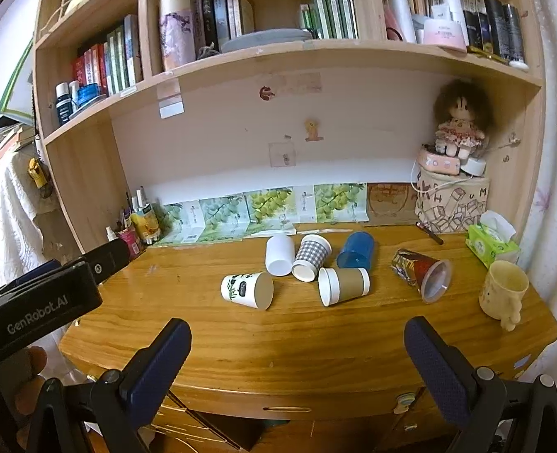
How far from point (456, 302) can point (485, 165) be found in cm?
40.8

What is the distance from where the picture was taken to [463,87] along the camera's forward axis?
18.84 inches

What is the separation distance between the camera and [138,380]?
2.50 inches

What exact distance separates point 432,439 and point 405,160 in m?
1.047

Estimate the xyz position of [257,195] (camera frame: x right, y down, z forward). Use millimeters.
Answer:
(-65, -94, 765)

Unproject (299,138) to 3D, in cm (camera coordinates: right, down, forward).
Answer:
(5.4, -24.1, 67.3)

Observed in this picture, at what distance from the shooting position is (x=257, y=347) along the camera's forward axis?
395 mm

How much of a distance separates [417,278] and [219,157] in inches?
23.76

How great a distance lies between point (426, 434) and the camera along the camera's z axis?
50.8 centimetres

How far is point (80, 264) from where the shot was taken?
0.095 m

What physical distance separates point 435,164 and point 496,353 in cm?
46.8

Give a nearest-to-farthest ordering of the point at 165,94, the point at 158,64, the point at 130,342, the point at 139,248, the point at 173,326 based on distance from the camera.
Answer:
the point at 173,326, the point at 158,64, the point at 130,342, the point at 165,94, the point at 139,248

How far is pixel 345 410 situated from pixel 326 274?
25.7 cm

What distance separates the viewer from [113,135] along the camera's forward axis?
27.29 inches

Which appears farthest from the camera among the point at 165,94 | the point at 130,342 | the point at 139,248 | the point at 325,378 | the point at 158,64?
the point at 139,248

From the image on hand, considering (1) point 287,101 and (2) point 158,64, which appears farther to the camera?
(1) point 287,101

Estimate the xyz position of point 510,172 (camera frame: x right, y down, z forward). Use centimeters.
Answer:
(56.4, -15.0, 42.3)

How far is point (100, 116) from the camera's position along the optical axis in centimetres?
54.7

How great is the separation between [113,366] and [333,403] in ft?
1.372

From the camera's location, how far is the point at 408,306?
41.4cm

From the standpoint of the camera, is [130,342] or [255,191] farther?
[255,191]

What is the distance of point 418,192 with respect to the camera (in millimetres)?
662

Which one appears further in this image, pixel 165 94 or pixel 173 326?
pixel 165 94
